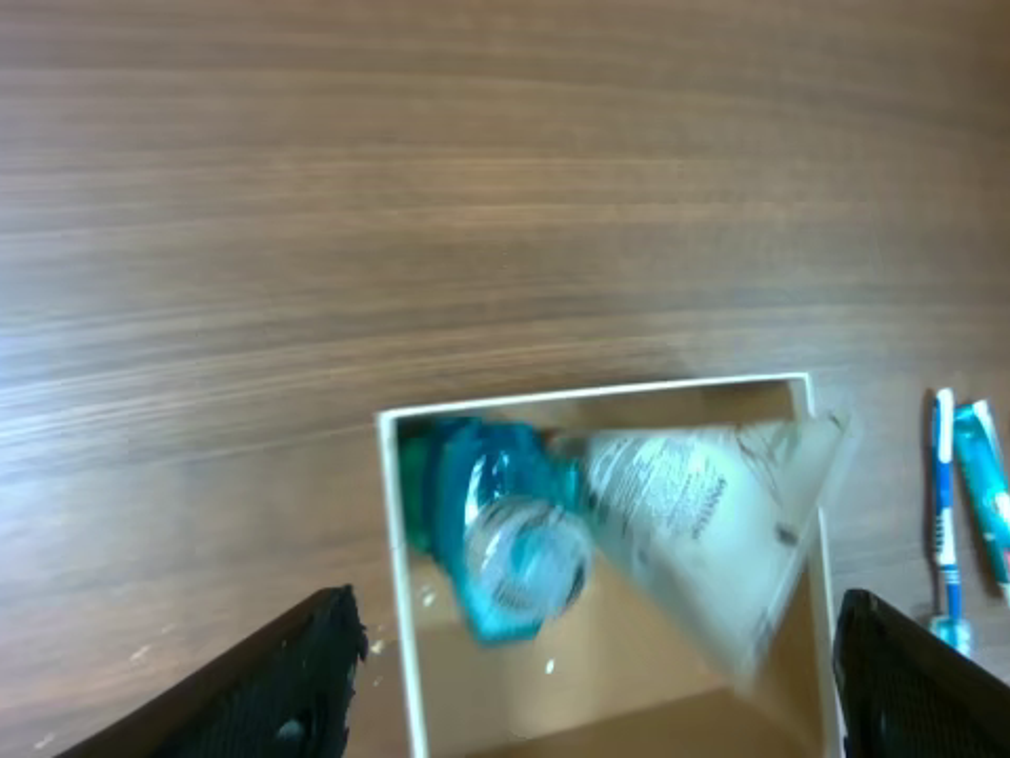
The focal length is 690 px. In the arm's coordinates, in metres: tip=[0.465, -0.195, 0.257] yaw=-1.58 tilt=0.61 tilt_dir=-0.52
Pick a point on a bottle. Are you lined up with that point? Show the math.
Bottle: pixel (499, 552)
Where the gripper would land if lowered vertically: (472, 516)
Error right in the image ≈ 0.006 m
Error up in the image ≈ -0.009 m
Image right, in the arm's axes = (cos(yaw), sin(yaw)) = (cos(-1.58), sin(-1.58)) = (-0.009, -1.000)
Image up, in the arm's axes = (-sin(yaw), cos(yaw)) = (1.000, -0.009)
Move = error right × image right + error up × image up = 0.006 × (-0.009, -1.000) + (-0.009) × (1.000, -0.009) = (-0.009, -0.006) m
New position = tip + move = (0.465, -0.195) + (-0.009, -0.006) = (0.456, -0.201) m
Distance to move = √((-0.009)² + (-0.006)²) = 0.011 m
Lined up (within 0.02 m)? 0.011 < 0.02, so yes
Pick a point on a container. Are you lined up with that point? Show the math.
Container: pixel (600, 394)
Where the gripper would land if lowered vertically: (472, 516)
Error right in the image ≈ 0.089 m
Error up in the image ≈ 0.044 m
Image right, in the arm's axes = (cos(yaw), sin(yaw)) = (cos(-1.58), sin(-1.58)) = (-0.009, -1.000)
Image up, in the arm's axes = (-sin(yaw), cos(yaw)) = (1.000, -0.009)
Move = error right × image right + error up × image up = 0.089 × (-0.009, -1.000) + 0.044 × (1.000, -0.009) = (0.043, -0.089) m
New position = tip + move = (0.465, -0.195) + (0.043, -0.089) = (0.508, -0.284) m
Distance to move = √(0.043² + (-0.089)²) = 0.099 m
Lined up (within 0.02 m)? 0.099 ≥ 0.02, so no
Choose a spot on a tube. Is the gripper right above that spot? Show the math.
Tube: pixel (695, 516)
Where the gripper would land if lowered vertically: (472, 516)
Error right in the image ≈ 0.068 m
Error up in the image ≈ -0.001 m
Image right, in the arm's axes = (cos(yaw), sin(yaw)) = (cos(-1.58), sin(-1.58)) = (-0.009, -1.000)
Image up, in the arm's axes = (-sin(yaw), cos(yaw)) = (1.000, -0.009)
Move = error right × image right + error up × image up = 0.068 × (-0.009, -1.000) + (-0.001) × (1.000, -0.009) = (-0.002, -0.068) m
New position = tip + move = (0.465, -0.195) + (-0.002, -0.068) = (0.463, -0.263) m
Distance to move = √((-0.002)² + (-0.068)²) = 0.068 m
Lined up (within 0.02 m)? 0.068 ≥ 0.02, so no
